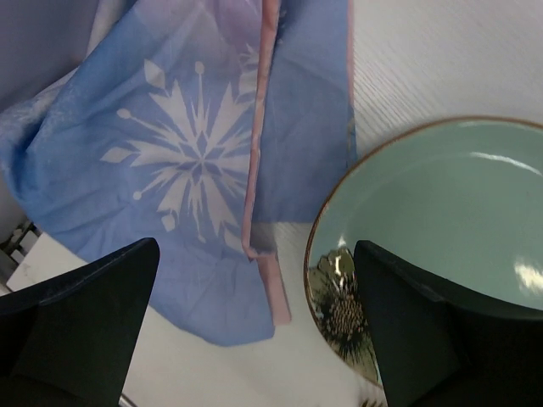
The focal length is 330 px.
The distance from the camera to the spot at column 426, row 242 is 227 mm.
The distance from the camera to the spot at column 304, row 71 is 216 mm.
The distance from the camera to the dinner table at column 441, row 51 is 198 mm.
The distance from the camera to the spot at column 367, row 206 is 229 mm.
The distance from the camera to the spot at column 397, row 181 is 221 mm.
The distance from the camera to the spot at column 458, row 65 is 199 mm.
